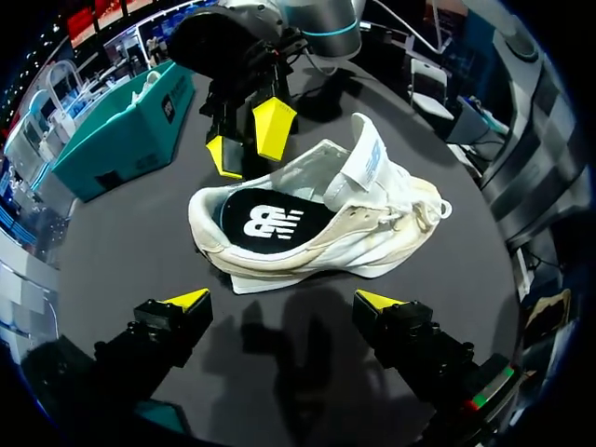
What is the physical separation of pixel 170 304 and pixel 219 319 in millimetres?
148

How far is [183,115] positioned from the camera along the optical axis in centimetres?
38.2

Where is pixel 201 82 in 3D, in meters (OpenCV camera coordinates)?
(-0.321, -0.501, 0.515)

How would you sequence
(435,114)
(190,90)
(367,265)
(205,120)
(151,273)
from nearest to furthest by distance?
(367,265)
(151,273)
(205,120)
(190,90)
(435,114)

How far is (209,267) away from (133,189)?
24.5 centimetres

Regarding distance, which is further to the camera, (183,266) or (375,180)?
(183,266)

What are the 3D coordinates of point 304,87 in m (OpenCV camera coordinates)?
(0.036, -0.365, 0.439)

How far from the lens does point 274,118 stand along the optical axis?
123 mm

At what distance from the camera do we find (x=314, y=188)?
182 millimetres

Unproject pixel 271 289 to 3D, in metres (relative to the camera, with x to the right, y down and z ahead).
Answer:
(-0.022, 0.072, 0.206)

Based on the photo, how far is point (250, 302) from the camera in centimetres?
20.3

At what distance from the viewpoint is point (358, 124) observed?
0.11 metres

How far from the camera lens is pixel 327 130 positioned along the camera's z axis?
1.106 ft

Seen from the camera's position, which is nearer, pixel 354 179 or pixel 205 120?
pixel 354 179

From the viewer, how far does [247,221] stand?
159 mm

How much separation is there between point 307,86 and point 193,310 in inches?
21.98

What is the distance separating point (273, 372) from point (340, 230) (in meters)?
0.17

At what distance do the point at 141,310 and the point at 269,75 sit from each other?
176 mm

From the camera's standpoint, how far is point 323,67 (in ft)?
1.77

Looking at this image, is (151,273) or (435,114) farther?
(435,114)

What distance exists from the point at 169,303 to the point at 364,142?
5.15 inches

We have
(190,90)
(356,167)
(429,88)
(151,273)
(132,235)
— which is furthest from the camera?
(429,88)

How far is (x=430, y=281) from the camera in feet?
0.67
